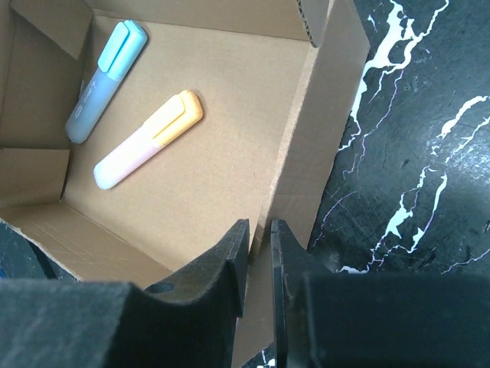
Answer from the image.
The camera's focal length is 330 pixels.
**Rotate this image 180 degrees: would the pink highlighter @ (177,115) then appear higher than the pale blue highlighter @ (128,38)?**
Yes.

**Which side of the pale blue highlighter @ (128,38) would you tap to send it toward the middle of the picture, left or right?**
Left.

